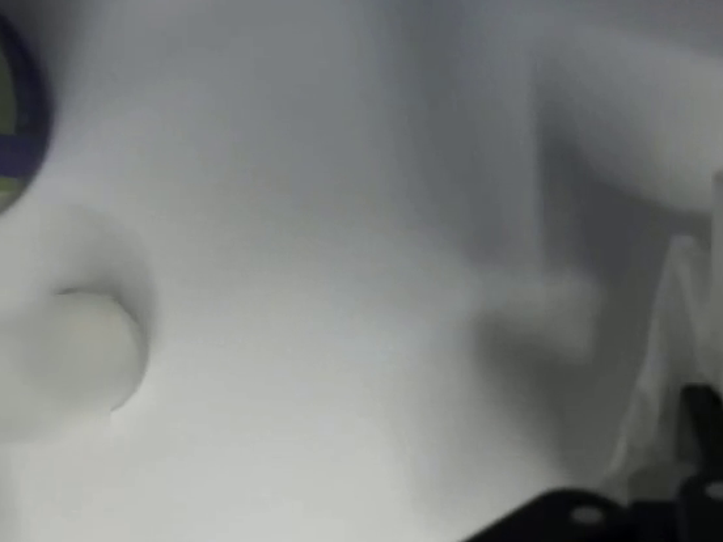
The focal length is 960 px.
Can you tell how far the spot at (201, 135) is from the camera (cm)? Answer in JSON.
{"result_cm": 20.5}
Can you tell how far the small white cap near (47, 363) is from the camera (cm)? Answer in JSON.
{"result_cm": 17.7}
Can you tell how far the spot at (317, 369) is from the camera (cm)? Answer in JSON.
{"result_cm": 20.5}
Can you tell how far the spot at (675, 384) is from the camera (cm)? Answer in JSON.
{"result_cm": 16.1}
